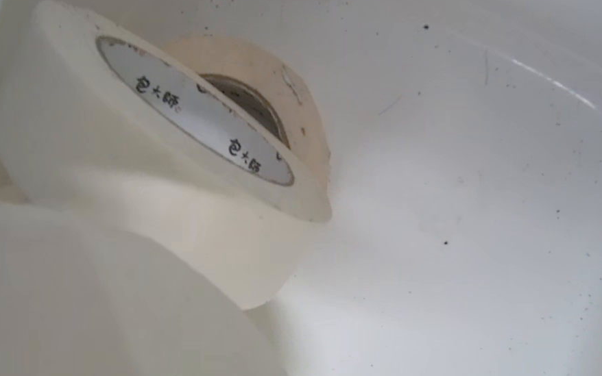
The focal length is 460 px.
Query: Is the surface at (201, 233) nearer the camera than the surface at (496, 24), or is it the reverse?
Result: The surface at (201, 233)
Query: Distance from the surface at (565, 25) to the surface at (401, 24) (inches)?
Result: 3.0 inches
Query: What distance is the surface at (599, 299) from the camera at (inches)?
Result: 10.1 inches
